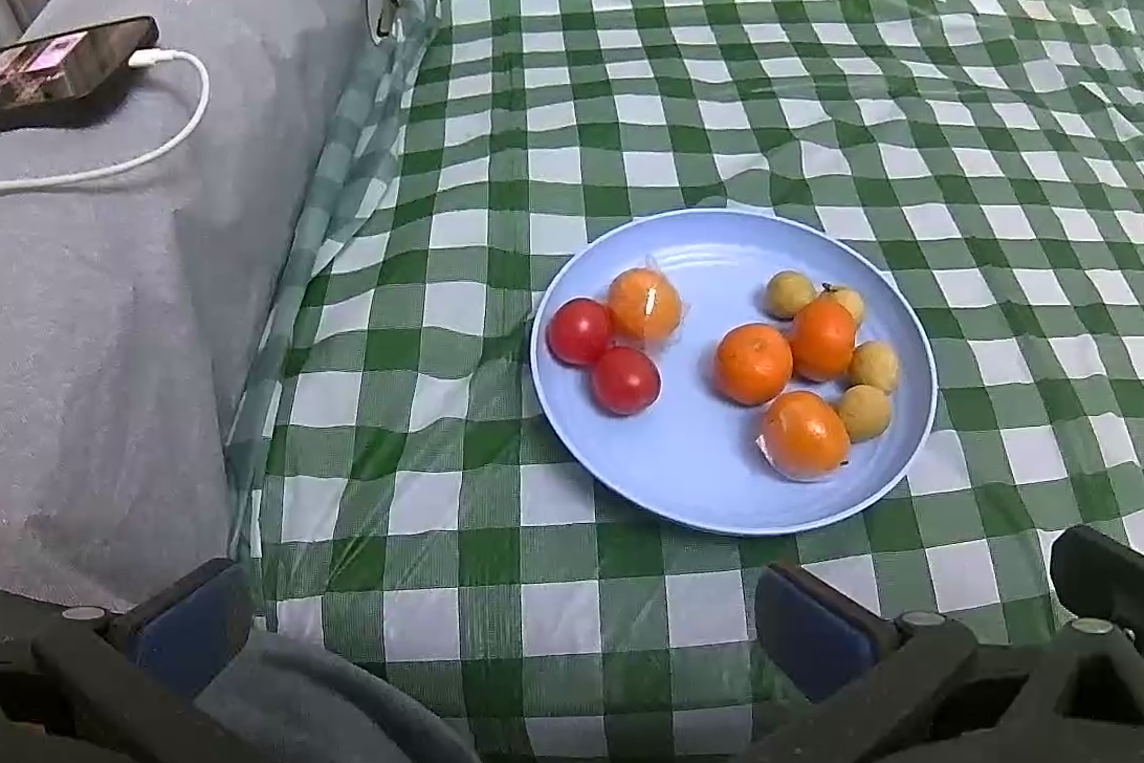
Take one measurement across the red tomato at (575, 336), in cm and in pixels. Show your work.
Physical size ≈ 3.2 cm
Edge pixels: (562, 360), (597, 302)
Size in pixels = √((597 - 562)² + (360 - 302)²) = 68 px
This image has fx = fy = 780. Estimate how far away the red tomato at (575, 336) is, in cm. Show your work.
Depth = focal length × physical size / size in pixels = 780 × 3.2 / 68 = 36.7 cm
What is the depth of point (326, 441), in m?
0.35
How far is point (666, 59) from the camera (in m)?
0.54
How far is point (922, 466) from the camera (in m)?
0.32
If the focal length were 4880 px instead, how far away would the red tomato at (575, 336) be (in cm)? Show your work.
Depth = focal length × physical size / size in pixels = 4880 × 3.2 / 68 = 229.6 cm
